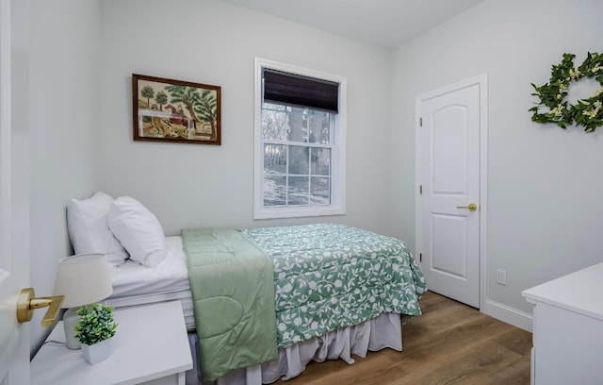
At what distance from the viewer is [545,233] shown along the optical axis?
2275mm

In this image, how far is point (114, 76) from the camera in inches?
95.1

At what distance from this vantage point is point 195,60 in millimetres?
2693

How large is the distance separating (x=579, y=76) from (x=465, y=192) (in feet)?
3.92

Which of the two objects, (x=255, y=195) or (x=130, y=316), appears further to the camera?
(x=255, y=195)

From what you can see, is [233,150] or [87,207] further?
[233,150]

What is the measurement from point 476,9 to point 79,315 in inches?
146

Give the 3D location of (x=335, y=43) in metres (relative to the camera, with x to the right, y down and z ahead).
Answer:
(0.40, -1.72, 3.36)

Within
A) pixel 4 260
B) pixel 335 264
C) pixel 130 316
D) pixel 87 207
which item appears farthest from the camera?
pixel 335 264

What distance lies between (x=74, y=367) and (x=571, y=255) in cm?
299

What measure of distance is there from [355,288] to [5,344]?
68.3 inches

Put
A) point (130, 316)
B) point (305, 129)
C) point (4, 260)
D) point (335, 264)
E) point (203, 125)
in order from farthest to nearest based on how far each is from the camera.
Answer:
point (305, 129) > point (203, 125) > point (335, 264) > point (130, 316) > point (4, 260)

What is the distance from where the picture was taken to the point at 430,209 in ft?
10.6

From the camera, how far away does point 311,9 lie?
9.50 feet

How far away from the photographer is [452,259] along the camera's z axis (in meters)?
2.99

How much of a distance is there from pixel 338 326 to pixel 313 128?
2.23 m

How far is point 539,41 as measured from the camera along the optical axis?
2.30 meters

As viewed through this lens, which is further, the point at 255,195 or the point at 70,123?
the point at 255,195

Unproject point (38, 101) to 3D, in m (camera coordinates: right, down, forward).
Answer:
(-1.06, -0.36, 1.16)

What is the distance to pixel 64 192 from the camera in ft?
4.82

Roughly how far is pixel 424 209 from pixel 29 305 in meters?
3.32

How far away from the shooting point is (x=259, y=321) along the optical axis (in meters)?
1.60

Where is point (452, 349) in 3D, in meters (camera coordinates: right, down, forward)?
(1.09, 1.13, 2.08)
